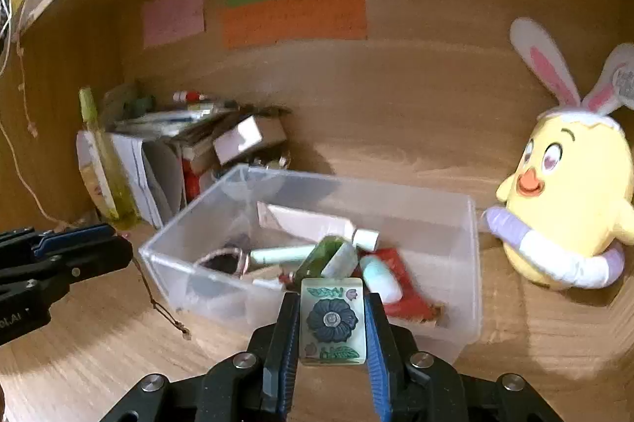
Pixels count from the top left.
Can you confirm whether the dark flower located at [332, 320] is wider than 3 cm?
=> No
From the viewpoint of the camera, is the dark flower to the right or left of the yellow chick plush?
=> Left
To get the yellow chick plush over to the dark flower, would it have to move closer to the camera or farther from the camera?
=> Closer
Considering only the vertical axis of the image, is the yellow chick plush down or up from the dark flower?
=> Up
